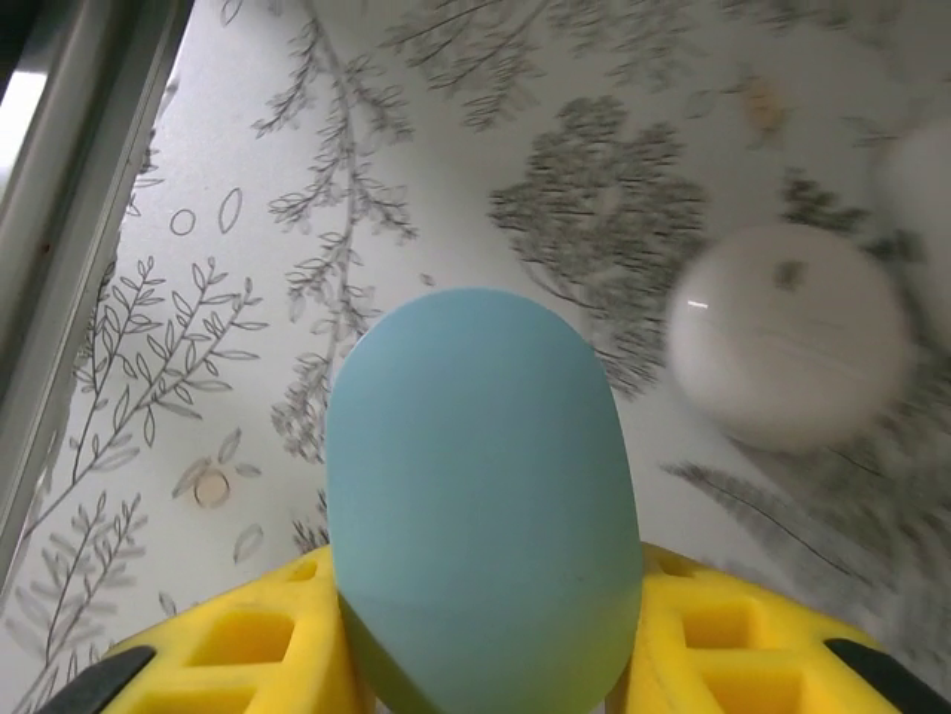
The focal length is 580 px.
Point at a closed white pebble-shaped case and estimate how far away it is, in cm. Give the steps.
Location: (789, 335)
Endpoints: (695, 260), (883, 412)
Size in the image = √((883 - 695)² + (412 - 260)²) = 242 px
Physical size ≈ 4.9 cm
Depth = focal length × physical size / size in the image = 580 × 4.9 / 242 = 11.7 cm
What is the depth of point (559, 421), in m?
0.08
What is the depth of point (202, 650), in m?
0.06
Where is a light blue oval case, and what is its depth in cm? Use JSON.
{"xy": [477, 490], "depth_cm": 7.3}
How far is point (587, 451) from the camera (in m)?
0.07
